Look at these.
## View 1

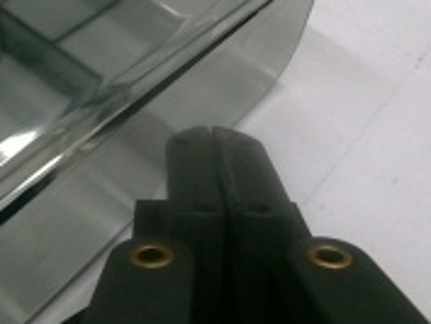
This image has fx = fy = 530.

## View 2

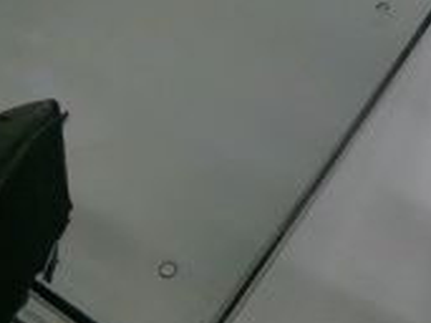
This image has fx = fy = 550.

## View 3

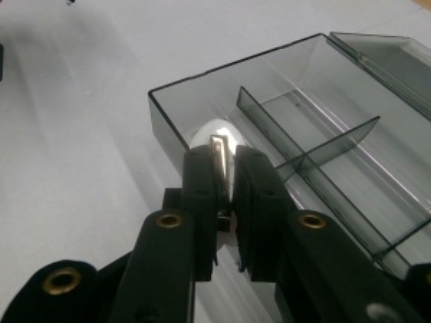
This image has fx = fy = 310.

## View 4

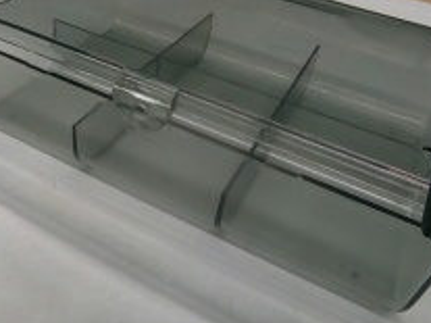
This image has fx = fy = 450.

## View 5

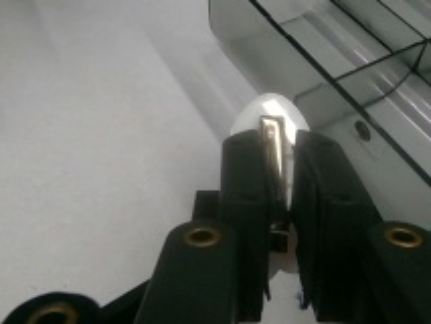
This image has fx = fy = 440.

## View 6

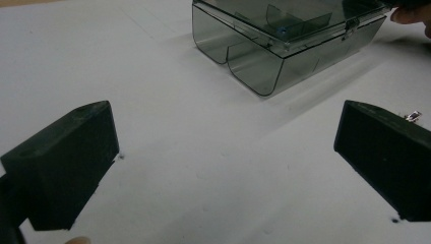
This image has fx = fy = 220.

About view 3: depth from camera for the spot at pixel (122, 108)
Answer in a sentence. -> The spot at pixel (122, 108) has a depth from the camera of 21.1 centimetres.
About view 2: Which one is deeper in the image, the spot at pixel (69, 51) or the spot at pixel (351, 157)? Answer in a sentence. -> Comparing the spot at pixel (351, 157) with the spot at pixel (69, 51), the object at greater depth is the spot at pixel (69, 51).
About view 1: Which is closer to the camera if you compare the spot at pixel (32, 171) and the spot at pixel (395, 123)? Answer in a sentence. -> Of the spot at pixel (32, 171) and the spot at pixel (395, 123), the shallower in depth is the spot at pixel (32, 171).
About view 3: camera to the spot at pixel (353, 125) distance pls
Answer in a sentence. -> The spot at pixel (353, 125) has a depth from the camera of 21.8 centimetres.
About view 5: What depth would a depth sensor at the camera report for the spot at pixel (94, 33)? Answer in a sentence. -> Looking through the camera, the spot at pixel (94, 33) is about 20.3 centimetres away.
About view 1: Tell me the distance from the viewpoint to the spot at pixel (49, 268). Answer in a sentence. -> The distance from the camera to the spot at pixel (49, 268) is 10.5 centimetres.
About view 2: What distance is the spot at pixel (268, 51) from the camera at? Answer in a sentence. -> The spot at pixel (268, 51) has a depth from the camera of 15.0 centimetres.
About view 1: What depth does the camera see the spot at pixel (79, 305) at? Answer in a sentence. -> The image puts the spot at pixel (79, 305) at a depth of 10.5 centimetres.
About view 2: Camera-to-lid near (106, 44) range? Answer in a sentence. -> The camera sees the lid near (106, 44) at a depth of 17.0 centimetres.
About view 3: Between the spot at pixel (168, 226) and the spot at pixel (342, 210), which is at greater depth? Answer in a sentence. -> Of the spot at pixel (168, 226) and the spot at pixel (342, 210), the more remote from the camera is the spot at pixel (342, 210).
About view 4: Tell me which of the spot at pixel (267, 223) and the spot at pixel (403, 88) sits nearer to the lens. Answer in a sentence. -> The spot at pixel (267, 223) and the spot at pixel (403, 88) differ in depth, and the closer of them is the spot at pixel (267, 223).
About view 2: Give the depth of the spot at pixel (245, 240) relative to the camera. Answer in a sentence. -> The spot at pixel (245, 240) has a depth from the camera of 12.7 centimetres.
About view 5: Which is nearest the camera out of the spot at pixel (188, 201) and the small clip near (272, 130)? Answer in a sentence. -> Of the spot at pixel (188, 201) and the small clip near (272, 130), the one in front from the camera's view is the small clip near (272, 130).
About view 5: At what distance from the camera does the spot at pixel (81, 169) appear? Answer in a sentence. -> Relative to the camera, the spot at pixel (81, 169) sits at a depth of 16.1 centimetres.
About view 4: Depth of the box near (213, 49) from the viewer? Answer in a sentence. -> The image puts the box near (213, 49) at a depth of 24.7 centimetres.
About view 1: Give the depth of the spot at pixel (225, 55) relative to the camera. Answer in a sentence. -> The range from the camera to the spot at pixel (225, 55) is 11.3 centimetres.
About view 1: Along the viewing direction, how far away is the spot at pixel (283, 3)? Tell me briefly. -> The spot at pixel (283, 3) sits 12.4 centimetres from the camera.
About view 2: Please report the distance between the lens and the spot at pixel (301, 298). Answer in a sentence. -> The camera sees the spot at pixel (301, 298) at a depth of 11.8 centimetres.
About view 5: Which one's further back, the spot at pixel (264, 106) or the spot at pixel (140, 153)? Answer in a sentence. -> Of the spot at pixel (264, 106) and the spot at pixel (140, 153), the one with the larger depth is the spot at pixel (140, 153).
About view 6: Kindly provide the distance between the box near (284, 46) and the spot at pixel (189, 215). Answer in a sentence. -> The direct distance between the box near (284, 46) and the spot at pixel (189, 215) works out to 13.3 centimetres.
